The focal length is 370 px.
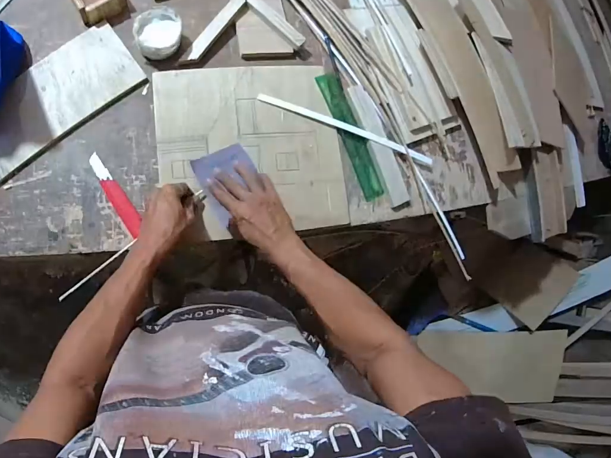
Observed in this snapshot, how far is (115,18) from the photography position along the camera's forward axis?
54.6 cm

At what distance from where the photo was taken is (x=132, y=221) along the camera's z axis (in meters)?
0.551

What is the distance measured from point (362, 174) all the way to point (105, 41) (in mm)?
550

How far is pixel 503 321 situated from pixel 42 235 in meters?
1.723

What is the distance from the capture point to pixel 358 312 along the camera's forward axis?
461mm

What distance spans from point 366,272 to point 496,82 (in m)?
1.046

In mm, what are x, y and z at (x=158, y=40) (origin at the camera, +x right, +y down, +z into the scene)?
(-243, -326, 535)

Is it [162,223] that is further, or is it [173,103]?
[173,103]

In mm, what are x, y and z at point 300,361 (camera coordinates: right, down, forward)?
(0, 126, 338)

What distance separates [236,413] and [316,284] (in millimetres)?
256

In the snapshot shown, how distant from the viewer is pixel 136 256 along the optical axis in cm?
43.9

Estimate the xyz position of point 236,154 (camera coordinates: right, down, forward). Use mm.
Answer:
(-118, -128, 612)

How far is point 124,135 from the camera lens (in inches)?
22.11

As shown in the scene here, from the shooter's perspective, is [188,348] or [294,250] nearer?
[188,348]

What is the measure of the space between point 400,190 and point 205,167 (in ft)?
1.250

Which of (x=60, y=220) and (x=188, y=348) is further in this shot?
(x=60, y=220)

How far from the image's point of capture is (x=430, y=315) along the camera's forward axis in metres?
1.665

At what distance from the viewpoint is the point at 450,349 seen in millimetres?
1678

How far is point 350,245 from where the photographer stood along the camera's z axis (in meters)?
1.579

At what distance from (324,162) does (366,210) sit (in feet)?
0.419

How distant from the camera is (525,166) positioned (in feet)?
3.007
